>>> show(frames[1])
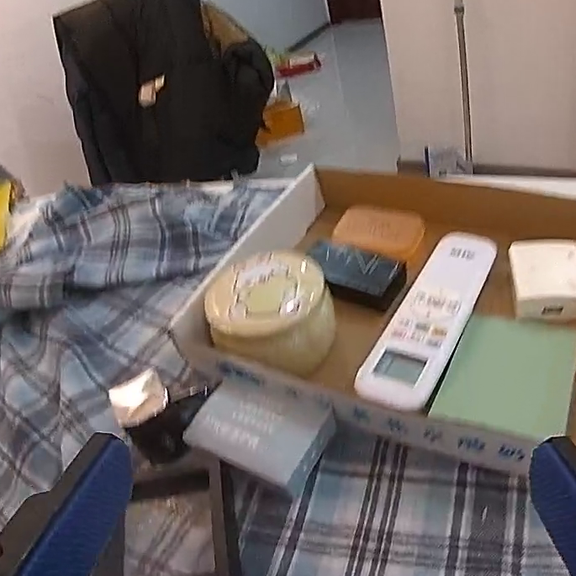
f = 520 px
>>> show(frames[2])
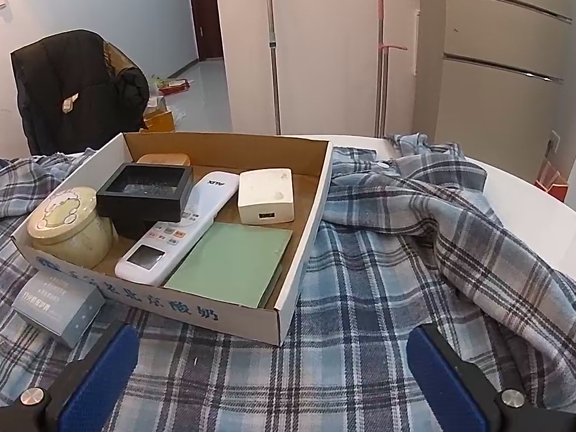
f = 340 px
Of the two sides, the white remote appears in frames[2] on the left.
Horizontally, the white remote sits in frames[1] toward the right.
